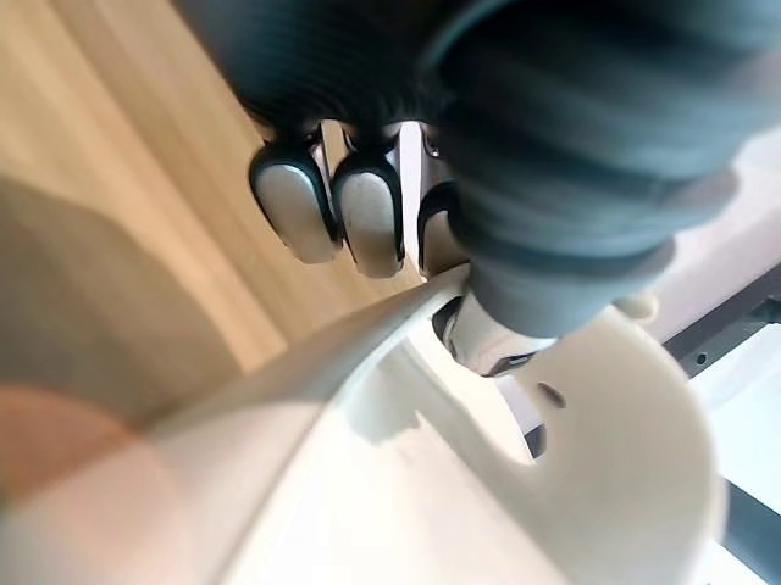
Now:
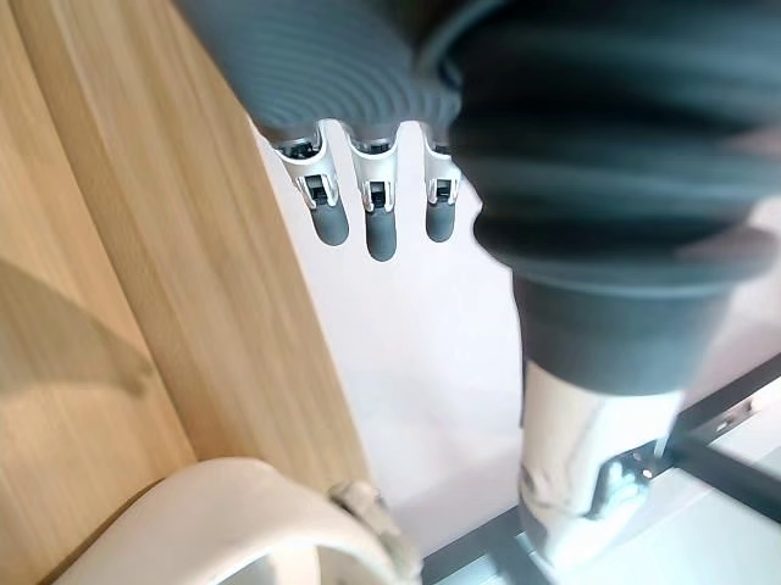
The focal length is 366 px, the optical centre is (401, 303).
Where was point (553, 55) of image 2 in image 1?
on the gripper
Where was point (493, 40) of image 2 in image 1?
on the gripper
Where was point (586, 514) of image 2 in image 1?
moved
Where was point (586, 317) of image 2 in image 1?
on the gripper
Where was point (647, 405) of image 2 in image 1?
on the gripper
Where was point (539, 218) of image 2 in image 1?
on the gripper
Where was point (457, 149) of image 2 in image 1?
on the gripper
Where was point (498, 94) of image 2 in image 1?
on the gripper
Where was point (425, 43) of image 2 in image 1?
on the gripper
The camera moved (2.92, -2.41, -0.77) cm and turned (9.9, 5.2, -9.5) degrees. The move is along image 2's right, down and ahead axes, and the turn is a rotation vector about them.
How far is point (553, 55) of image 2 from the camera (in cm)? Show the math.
Same point in image 1: it moves with the camera, so can't triangulate
Estimated depth ~ 4.6 cm
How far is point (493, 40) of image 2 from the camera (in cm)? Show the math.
Same point in image 1: it moves with the camera, so can't triangulate
Estimated depth ~ 5.0 cm
